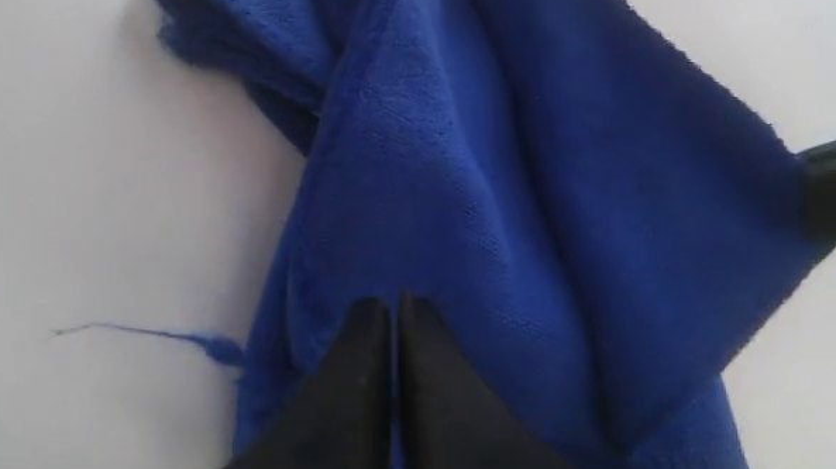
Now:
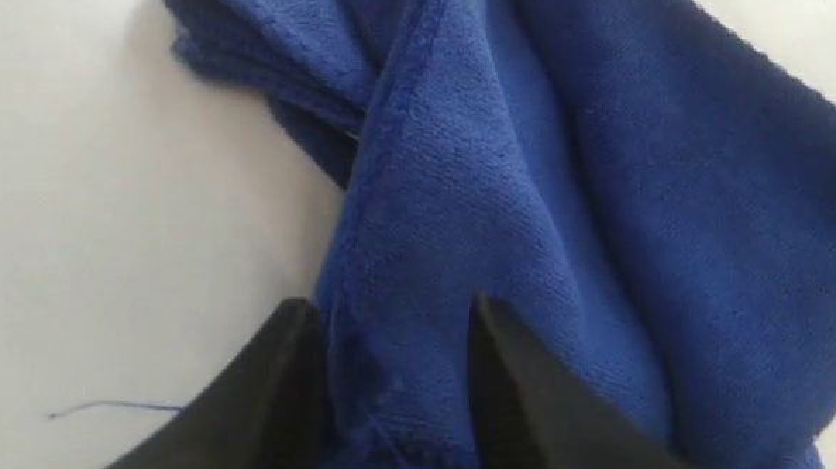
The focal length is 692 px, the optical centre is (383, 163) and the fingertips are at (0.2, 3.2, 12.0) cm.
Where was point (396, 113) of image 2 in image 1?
[348, 96]
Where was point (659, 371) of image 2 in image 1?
[580, 321]
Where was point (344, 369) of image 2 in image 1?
[300, 312]
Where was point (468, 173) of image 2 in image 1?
[410, 148]
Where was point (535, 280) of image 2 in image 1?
[469, 241]
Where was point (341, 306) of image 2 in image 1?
[297, 256]
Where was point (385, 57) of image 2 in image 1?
[344, 45]
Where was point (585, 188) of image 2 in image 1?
[527, 162]
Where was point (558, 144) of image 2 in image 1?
[504, 123]
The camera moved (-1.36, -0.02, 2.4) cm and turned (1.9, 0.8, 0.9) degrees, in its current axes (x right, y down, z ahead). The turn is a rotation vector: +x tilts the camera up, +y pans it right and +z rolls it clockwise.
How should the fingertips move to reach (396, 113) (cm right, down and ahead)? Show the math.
In image 1: (348, 96)
Lens distortion: small
Corrected for the turn = (348, 96) rotated by (-1.9, -0.8, -0.9) degrees = (338, 120)
Disparity in x = 338 - 396 = -58 px
Pixels from centre = 338 - 383 = -45 px
Depth = (focal length × move right - pixels from centre × move ahead) / disparity = (692 × (-1.36) - (-45) × 2.4) / (-58) = (-941.12 - (-108)) / (-58) = -833.12 / (-58) = 14.4 cm
Right of the camera = (x - centre x) × depth / focal length = (396 - 383) × 14.4 / 692 = 0.3 cm
Down from the camera = (y - centre y) × depth / focal length = (113 - 163) × 14.4 / 692 = -1.0 cm
Offset = (right, down, depth) - fingertips = (0.3, -1.0, 14.4) - (0.2, 3.2, 12.0) = (0.1, -4.2, 2.4) cm
Between the fingers? no
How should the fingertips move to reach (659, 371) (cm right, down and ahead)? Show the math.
In image 1: (580, 321)
Lens distortion: small
Corrected for the turn = (580, 321) rotated by (-1.9, -0.8, -0.9) degrees = (574, 342)
Disparity in x = 574 - 659 = -85 px
Pixels from centre = 574 - 383 = 191 px
Depth = (focal length × move right - pixels from centre × move ahead) / disparity = (692 × (-1.36) - 191 × 2.4) / (-85) = (-941.12 - 458.4) / (-85) = -1399.52 / (-85) = 16.5 cm
Right of the camera = (x - centre x) × depth / focal length = (659 - 383) × 16.5 / 692 = 6.6 cm
Down from the camera = (y - centre y) × depth / focal length = (371 - 163) × 16.5 / 692 = 5.0 cm
Offset = (right, down, depth) - fingertips = (6.6, 5.0, 16.5) - (0.2, 3.2, 12.0) = (6.4, 1.8, 4.5) cm
Between the fingers? no
